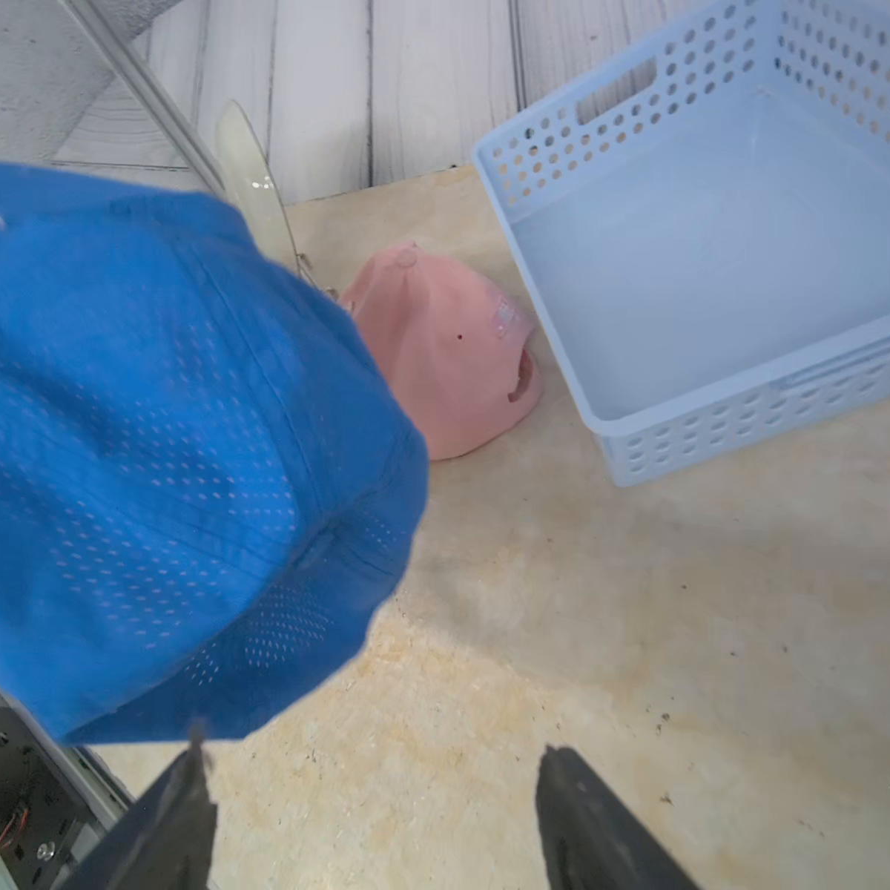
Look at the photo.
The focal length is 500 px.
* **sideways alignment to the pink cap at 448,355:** Right: 46 millimetres.
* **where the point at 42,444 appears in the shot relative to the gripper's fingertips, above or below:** Above.
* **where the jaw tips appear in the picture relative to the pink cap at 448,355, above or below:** Below.
